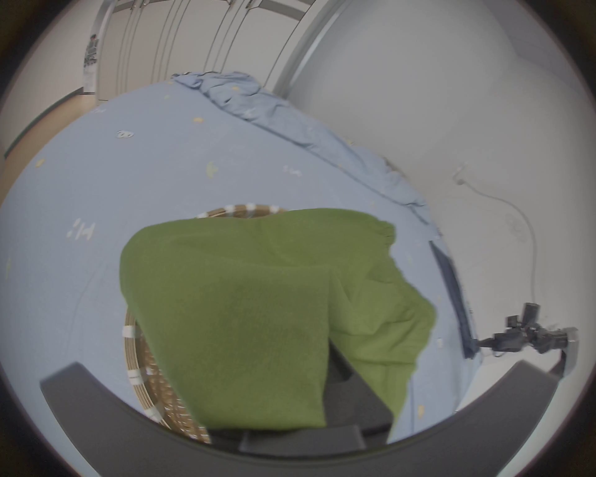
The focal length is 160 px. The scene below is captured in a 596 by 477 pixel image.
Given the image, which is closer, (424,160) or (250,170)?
(250,170)

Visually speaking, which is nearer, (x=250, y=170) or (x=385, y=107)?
(x=250, y=170)

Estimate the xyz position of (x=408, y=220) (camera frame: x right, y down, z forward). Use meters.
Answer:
(0.555, -0.090, 0.707)

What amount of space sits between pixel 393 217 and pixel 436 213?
98.3 centimetres

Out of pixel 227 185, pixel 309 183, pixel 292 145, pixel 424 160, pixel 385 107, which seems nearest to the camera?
pixel 227 185

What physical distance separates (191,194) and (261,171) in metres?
0.163

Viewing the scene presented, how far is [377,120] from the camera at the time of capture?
1218 millimetres

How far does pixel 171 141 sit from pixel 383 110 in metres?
1.697

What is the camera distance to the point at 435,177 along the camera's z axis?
1206mm

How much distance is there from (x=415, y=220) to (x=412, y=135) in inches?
47.27

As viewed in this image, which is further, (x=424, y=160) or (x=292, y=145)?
(x=424, y=160)

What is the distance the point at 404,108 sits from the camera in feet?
3.524

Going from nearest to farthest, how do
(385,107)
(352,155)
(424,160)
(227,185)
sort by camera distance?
(227,185)
(352,155)
(385,107)
(424,160)

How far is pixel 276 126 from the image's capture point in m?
0.470

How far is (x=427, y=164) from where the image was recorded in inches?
52.70

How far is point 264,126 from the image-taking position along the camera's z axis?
0.457 m

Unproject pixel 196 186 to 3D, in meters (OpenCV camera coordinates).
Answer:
(-0.169, -0.087, 0.231)

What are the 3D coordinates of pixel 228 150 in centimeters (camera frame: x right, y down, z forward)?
(-15.9, -20.2, 32.0)

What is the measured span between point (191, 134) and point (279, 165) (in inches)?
9.01

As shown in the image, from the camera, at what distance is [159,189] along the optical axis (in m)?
0.192

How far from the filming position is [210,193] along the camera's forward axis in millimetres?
238

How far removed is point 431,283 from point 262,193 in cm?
65.8

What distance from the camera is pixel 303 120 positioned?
0.570 metres
